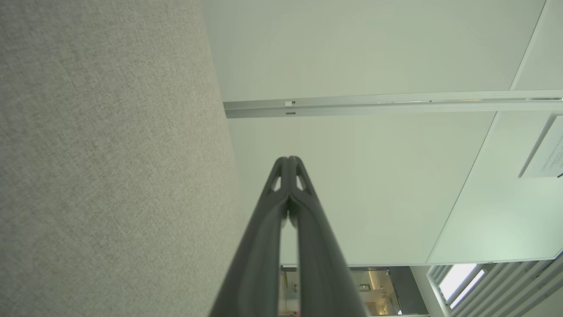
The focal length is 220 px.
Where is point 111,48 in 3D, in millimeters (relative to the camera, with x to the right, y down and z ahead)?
(-137, -80, 162)

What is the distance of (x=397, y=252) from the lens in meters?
1.104

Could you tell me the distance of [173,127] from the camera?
0.797ft

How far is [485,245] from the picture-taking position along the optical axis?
1.041 meters

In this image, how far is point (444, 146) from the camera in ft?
2.603

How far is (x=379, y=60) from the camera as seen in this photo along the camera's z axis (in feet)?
2.176

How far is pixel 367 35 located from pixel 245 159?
0.620 m

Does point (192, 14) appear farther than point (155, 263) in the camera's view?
Yes

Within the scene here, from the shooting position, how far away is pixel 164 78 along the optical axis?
0.750 ft

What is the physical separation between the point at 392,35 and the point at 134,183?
731 mm

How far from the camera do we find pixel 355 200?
95.3cm

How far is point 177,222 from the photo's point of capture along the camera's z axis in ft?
0.797

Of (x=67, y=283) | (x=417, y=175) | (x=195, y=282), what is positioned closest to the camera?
(x=67, y=283)

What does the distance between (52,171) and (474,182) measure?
3.922ft

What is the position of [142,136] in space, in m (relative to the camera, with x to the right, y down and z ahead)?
(-0.132, -0.013, 0.195)

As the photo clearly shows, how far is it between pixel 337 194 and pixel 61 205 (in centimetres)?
91.4

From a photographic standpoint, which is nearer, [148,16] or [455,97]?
[148,16]

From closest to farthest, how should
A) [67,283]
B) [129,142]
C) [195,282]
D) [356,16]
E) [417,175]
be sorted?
[67,283], [129,142], [195,282], [356,16], [417,175]

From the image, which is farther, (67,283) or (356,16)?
(356,16)

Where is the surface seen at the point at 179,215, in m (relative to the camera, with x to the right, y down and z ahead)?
(-0.124, 0.076, 0.246)

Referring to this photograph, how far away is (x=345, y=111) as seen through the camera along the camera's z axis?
2.432 feet

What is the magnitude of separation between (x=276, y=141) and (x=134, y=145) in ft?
2.194

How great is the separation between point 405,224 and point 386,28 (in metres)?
0.851
